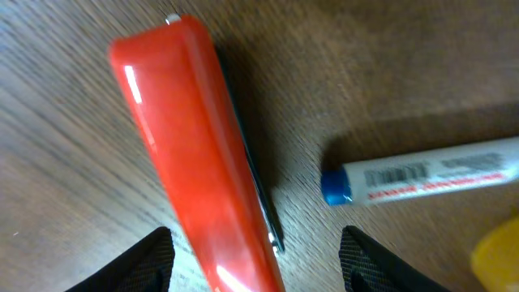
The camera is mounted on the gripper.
How far the fingers are from the blue cap?
1) 18 mm
2) 34 mm
Answer: 2
